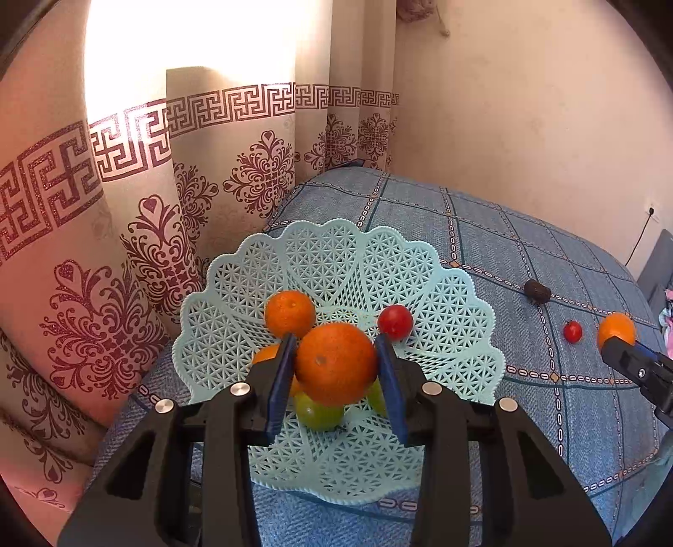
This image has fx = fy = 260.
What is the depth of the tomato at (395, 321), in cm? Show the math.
True size ≈ 2.8 cm
Endpoints: (382, 311), (410, 333)
Apparent size = √((410 - 382)² + (333 - 311)²) = 36 px
Distance = focal length × true size / apparent size = 260 × 2.8 / 36 = 20.2 cm
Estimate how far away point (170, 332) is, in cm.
20.0
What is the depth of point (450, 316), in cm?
19.0
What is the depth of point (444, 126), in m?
0.862
